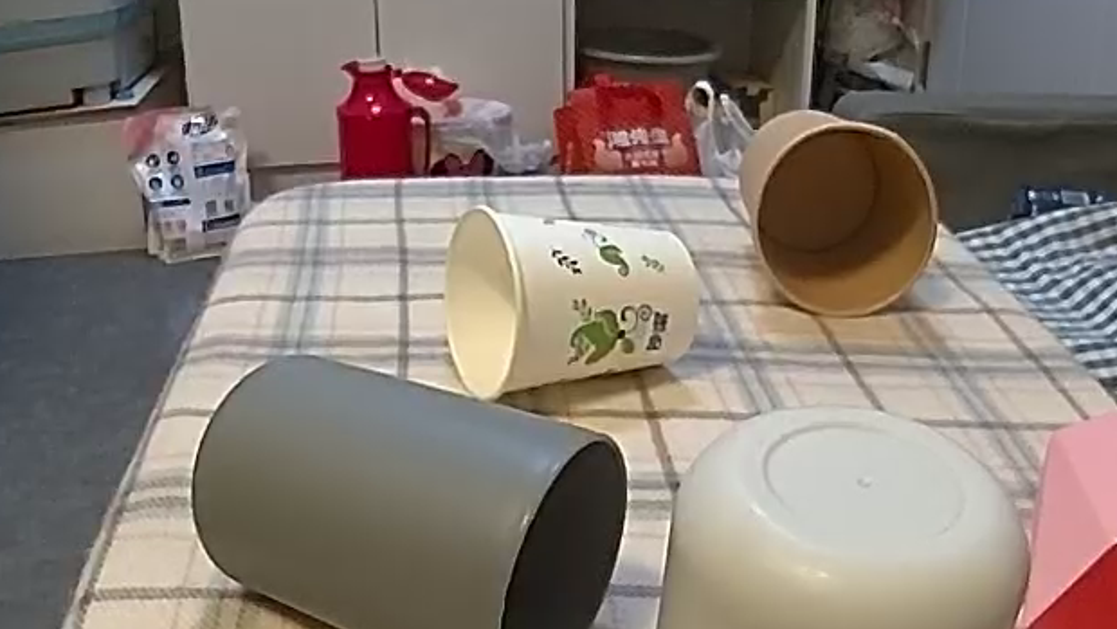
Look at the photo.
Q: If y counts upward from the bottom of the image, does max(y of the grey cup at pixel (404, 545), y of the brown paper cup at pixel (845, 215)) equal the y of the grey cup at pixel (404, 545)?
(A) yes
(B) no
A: (B)
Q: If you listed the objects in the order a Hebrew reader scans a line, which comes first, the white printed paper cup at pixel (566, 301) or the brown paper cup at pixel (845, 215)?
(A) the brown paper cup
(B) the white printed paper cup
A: (A)
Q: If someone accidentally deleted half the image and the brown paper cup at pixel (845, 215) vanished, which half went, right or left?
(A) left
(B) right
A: (B)
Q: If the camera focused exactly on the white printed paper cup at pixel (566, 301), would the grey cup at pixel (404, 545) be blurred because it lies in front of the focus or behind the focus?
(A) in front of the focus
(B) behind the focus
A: (A)
